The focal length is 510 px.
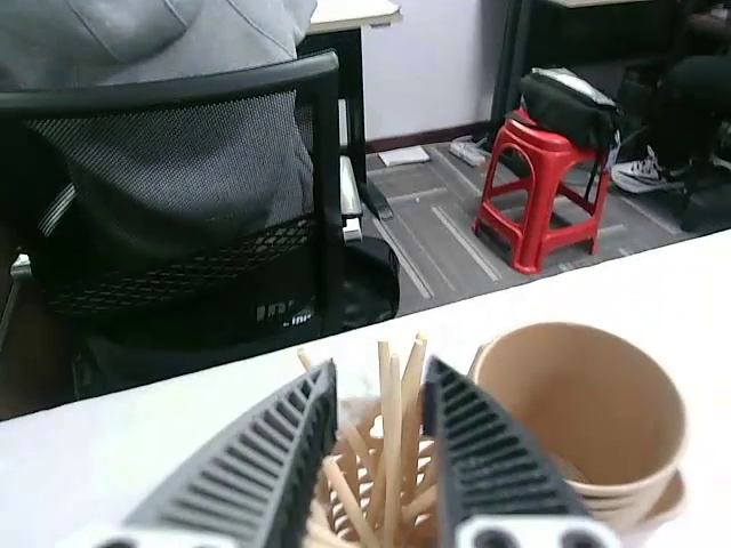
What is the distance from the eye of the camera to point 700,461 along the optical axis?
1.306 feet

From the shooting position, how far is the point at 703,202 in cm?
210.2

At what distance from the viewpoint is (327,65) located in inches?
24.33

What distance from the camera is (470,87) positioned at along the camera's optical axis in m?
2.669

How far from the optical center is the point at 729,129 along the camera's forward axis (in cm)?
187.7

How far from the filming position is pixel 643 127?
2.157m

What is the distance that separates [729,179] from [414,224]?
124.6cm

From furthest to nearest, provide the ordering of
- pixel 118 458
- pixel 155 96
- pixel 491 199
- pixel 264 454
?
pixel 491 199
pixel 155 96
pixel 118 458
pixel 264 454

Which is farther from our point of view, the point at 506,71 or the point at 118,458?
the point at 506,71

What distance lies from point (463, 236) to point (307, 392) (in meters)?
1.997

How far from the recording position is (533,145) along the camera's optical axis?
5.472 feet

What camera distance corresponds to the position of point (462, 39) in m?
2.522

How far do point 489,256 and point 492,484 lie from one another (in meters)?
1.921

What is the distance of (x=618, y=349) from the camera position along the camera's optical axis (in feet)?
0.735

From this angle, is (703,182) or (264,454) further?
(703,182)

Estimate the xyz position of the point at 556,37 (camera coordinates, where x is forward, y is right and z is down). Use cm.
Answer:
(230.4, 84.8, -106.2)

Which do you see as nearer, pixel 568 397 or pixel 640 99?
pixel 568 397

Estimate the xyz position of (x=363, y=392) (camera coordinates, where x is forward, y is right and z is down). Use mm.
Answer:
(451, -2, 102)

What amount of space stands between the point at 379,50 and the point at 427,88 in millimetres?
320

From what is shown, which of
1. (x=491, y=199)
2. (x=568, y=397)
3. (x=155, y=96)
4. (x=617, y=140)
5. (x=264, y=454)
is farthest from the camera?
(x=491, y=199)

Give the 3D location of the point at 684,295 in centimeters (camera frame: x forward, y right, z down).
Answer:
(55.1, 33.9, 2.0)

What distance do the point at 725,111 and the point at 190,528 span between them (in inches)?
88.00

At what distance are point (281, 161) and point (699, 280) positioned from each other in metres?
0.534
